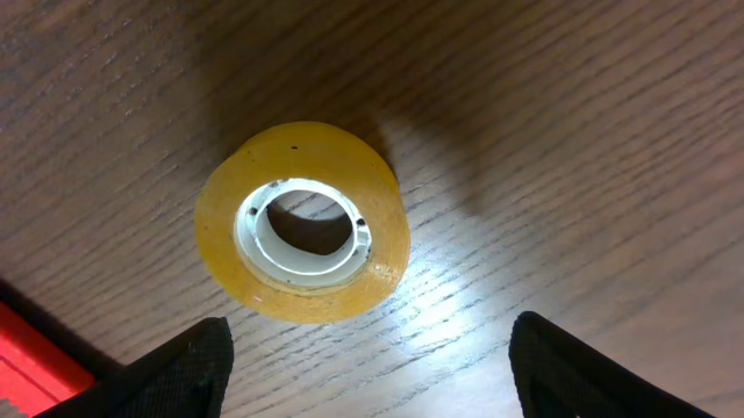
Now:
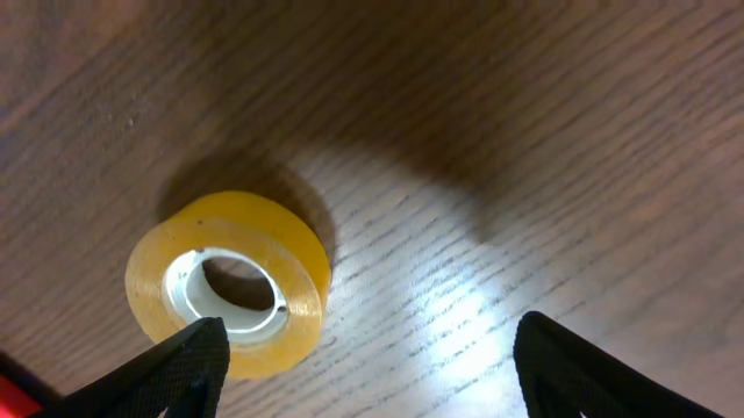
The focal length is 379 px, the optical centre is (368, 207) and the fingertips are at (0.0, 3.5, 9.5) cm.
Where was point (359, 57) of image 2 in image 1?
out of view
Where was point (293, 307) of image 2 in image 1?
[378, 247]
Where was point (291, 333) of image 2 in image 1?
[370, 276]
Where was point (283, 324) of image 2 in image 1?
[361, 266]
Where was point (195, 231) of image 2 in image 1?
[287, 157]
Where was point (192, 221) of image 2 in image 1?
[284, 146]
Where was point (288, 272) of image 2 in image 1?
[382, 209]
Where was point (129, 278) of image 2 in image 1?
[200, 207]
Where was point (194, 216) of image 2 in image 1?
[285, 141]
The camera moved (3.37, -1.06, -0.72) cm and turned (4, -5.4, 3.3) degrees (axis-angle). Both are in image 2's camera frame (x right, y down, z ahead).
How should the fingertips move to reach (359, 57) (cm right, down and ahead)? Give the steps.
Match in image 1: out of view, so can't triangulate
Estimated depth ≈ 9.8 cm
Right of the camera = (x - centre x) * depth / focal length = (359 - 368) * 9.8 / 379 = -0.2 cm
Down from the camera = (y - centre y) * depth / focal length = (57 - 207) * 9.8 / 379 = -3.9 cm
Offset = (right, down, depth) - fingertips = (-0.2, -3.9, 9.8) - (0.0, 3.5, 9.5) = (-0.2, -7.4, 0.3) cm
Would the fingertips close on that exact spot? no
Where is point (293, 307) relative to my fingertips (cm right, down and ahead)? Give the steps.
Match in image 1: (378, 247)
Lens distortion: small
With the camera's turn undone = (378, 247) rotated by (-4, 5.4, -3.3) degrees = (417, 273)
Shift in x = 417 - 293 = 124 px
Pixels from centre = 417 - 368 = 49 px
Depth = (focal length * move right - pixels from centre * move ahead) / shift = (379 * 3.37 - 49 * (-0.72)) / 124 = (1277.23 - (-35.28)) / 124 = 1312.51 / 124 = 10.6 cm
Right of the camera = (x - centre x) * depth / focal length = (293 - 368) * 10.6 / 379 = -2.1 cm
Down from the camera = (y - centre y) * depth / focal length = (307 - 207) * 10.6 / 379 = 2.8 cm
Offset = (right, down, depth) - fingertips = (-2.1, 2.8, 10.6) - (0.0, 3.5, 9.5) = (-2.1, -0.7, 1.1) cm
Would the fingertips close on that exact spot? maybe
